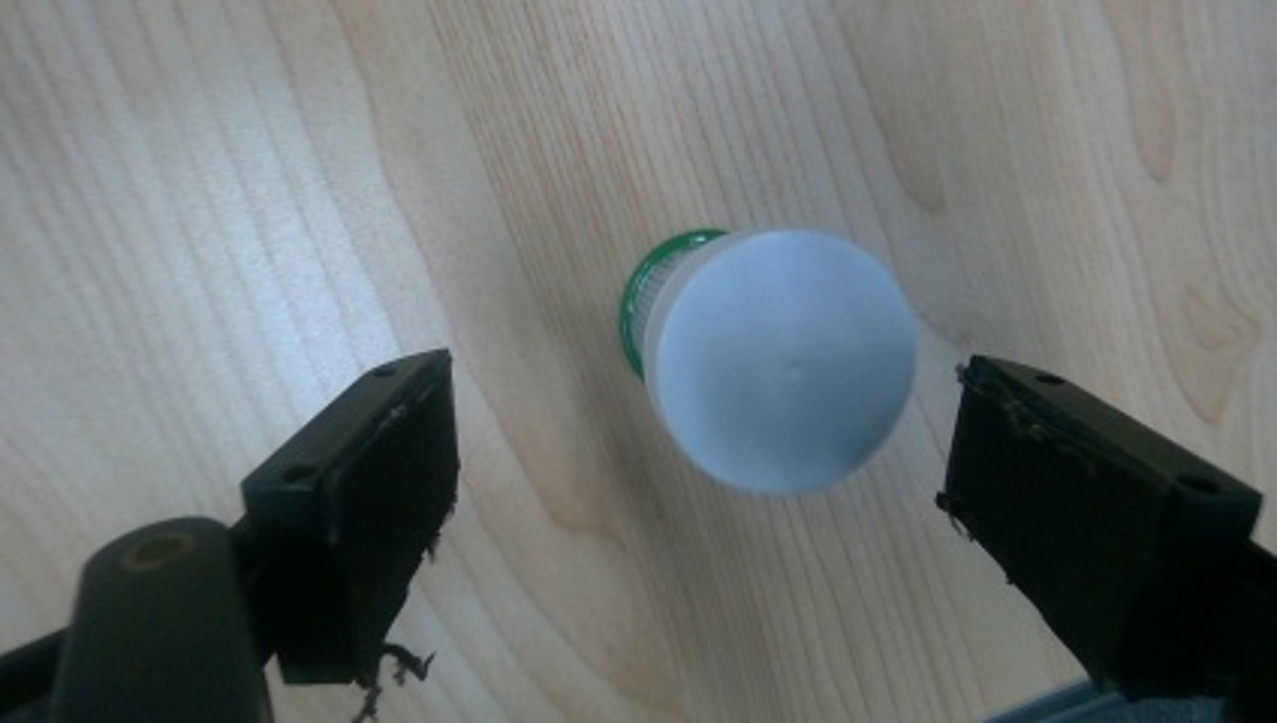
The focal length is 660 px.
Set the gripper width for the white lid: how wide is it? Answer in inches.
1.6 in
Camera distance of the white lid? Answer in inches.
3.6 in
